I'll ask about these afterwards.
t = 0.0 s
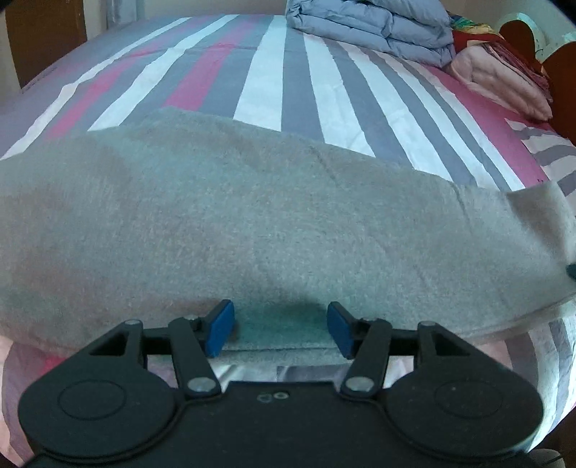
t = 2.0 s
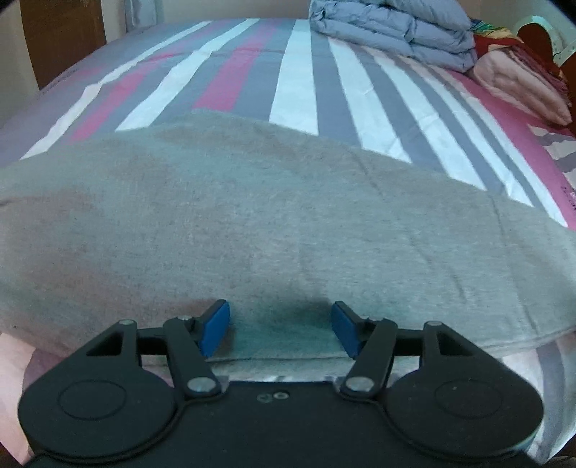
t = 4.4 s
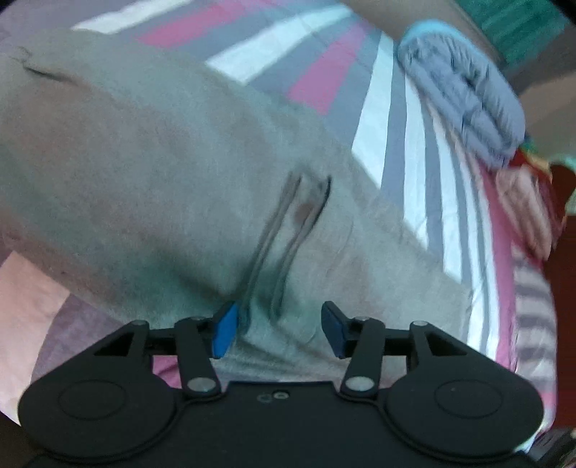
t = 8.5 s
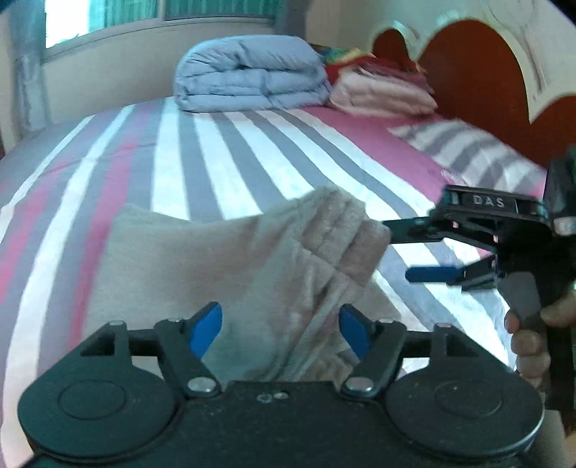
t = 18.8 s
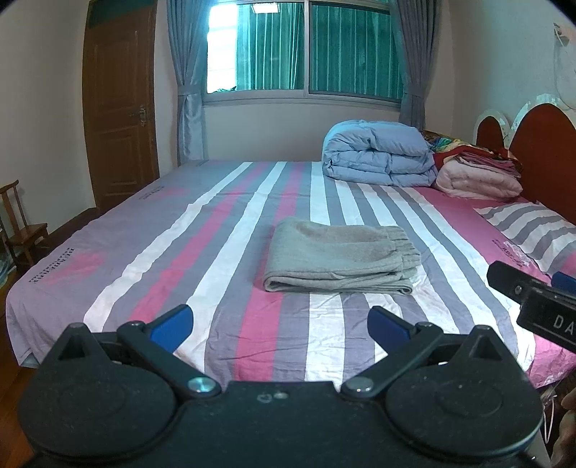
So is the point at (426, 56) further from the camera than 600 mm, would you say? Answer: yes
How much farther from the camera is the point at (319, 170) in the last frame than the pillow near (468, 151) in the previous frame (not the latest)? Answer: 733 mm
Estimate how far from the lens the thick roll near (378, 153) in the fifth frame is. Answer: 1100 mm
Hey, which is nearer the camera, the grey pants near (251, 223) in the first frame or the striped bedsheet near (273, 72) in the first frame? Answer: the grey pants
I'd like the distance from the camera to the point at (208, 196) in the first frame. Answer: 195 mm
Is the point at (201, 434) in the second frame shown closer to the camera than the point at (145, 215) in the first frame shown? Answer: yes
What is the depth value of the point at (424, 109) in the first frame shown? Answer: 374 mm
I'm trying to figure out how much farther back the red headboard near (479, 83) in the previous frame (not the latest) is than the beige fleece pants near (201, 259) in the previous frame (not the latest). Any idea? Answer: 519 mm
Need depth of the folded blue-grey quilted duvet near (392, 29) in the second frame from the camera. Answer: 537 mm
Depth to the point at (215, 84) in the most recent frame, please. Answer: 1837 mm
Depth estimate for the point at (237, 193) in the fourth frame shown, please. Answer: 393 mm
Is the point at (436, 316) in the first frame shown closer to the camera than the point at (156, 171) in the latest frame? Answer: yes
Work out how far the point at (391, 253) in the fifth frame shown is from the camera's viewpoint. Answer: 487 mm
